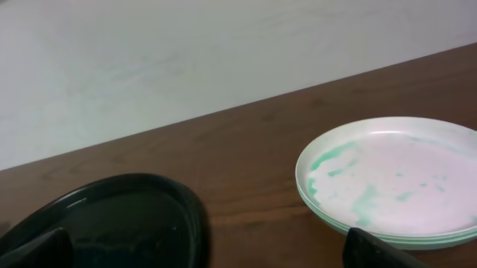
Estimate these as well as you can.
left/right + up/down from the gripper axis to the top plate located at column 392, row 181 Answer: right by 19.8 cm, down by 7.7 cm
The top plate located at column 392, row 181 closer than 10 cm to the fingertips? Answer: no
